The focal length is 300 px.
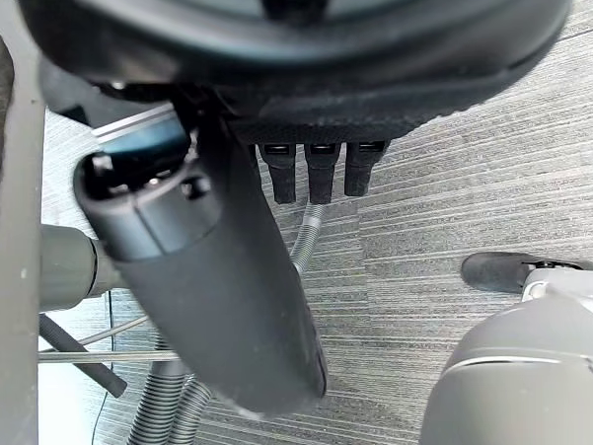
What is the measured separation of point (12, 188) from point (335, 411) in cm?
65.6

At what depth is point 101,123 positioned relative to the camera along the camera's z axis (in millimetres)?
54

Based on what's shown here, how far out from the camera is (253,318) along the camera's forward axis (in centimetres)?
6.6

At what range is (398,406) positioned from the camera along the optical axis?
22.22 inches

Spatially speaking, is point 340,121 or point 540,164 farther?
point 540,164

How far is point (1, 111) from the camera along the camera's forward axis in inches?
7.33

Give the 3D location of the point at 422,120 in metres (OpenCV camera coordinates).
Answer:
(0.031, -0.025, 0.075)

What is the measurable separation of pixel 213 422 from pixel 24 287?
2.457 feet

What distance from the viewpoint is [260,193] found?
70mm

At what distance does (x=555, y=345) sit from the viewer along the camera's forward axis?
0.525 ft

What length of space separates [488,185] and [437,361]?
1.089 feet

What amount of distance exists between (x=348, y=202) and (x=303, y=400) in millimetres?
577

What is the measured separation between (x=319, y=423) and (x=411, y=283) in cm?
36.4

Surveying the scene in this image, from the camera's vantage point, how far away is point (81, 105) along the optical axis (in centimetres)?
5.4

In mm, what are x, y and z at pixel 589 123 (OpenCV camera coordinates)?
(468, -158, 467)

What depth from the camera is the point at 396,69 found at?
0.045 meters

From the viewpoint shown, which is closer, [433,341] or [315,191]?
[315,191]

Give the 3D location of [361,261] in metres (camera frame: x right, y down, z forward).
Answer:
(0.135, 0.084, 0.620)

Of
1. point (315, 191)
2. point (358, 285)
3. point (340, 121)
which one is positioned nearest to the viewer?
point (340, 121)

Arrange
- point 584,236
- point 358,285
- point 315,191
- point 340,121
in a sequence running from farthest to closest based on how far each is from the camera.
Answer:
point 358,285, point 584,236, point 315,191, point 340,121

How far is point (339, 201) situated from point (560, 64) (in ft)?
1.454

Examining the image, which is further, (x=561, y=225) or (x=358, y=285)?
(x=358, y=285)

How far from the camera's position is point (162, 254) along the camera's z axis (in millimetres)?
51
